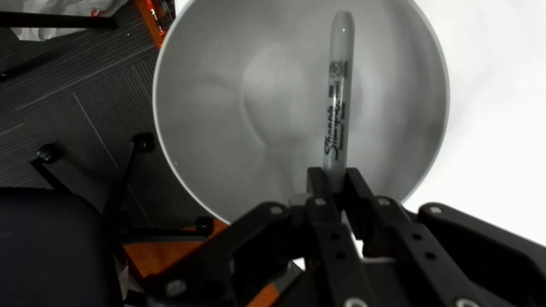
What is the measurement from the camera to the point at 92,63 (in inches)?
39.38

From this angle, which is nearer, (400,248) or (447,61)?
(400,248)

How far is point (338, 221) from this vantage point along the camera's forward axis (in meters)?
0.110

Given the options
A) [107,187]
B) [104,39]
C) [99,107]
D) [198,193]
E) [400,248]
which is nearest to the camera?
[400,248]

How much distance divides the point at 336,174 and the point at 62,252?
784 mm

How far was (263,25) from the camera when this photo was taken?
0.213m

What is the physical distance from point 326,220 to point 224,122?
142mm

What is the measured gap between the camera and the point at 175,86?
0.188 m

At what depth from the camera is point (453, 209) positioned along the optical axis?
0.122 meters

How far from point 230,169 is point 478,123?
18.9 cm

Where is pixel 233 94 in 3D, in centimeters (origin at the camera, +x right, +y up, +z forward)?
(-3.2, 4.6, 23.7)

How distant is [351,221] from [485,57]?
0.165 m

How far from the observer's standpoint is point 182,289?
0.271 ft

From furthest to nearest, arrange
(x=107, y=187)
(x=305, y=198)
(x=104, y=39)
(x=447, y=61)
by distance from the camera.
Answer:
(x=107, y=187), (x=104, y=39), (x=447, y=61), (x=305, y=198)

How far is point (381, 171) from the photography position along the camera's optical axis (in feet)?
0.731

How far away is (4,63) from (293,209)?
130.4 centimetres

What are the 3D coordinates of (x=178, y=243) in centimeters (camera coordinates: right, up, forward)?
(-38.5, -35.0, 124.0)

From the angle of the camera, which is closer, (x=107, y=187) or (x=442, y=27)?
(x=442, y=27)

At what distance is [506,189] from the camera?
0.252 m

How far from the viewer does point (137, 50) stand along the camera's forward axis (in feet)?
3.194

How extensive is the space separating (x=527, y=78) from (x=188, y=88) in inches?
9.20

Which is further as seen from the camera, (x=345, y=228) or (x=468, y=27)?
(x=468, y=27)

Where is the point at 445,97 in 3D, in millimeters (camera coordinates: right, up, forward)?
(95, 32, 175)
